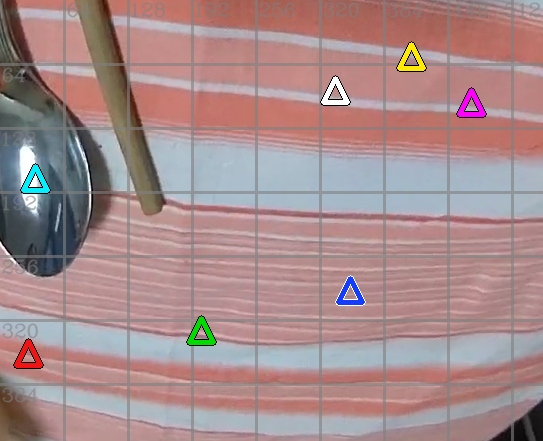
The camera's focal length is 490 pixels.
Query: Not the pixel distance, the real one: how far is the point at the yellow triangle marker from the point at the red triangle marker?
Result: Approx. 23.4 cm.
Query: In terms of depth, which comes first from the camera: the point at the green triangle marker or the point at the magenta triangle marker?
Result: The point at the magenta triangle marker.
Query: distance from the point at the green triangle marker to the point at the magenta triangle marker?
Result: Approx. 14.8 cm.
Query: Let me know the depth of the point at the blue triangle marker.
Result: Approx. 20.6 cm.
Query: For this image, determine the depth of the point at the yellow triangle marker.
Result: Approx. 13.4 cm.
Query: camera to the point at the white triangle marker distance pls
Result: Approx. 14.1 cm.
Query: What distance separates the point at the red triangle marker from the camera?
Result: Approx. 24.0 cm.
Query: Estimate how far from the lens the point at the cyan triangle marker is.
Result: Approx. 13.6 cm.
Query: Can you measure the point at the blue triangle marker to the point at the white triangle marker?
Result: Approx. 9.5 cm.
